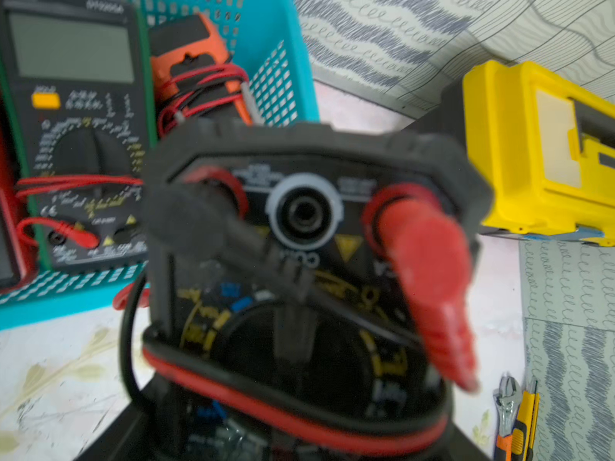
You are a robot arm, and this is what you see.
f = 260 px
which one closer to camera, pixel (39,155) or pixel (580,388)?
Pixel (39,155)
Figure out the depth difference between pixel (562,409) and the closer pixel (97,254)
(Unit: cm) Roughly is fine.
39 centimeters
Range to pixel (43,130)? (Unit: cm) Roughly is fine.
14 centimeters
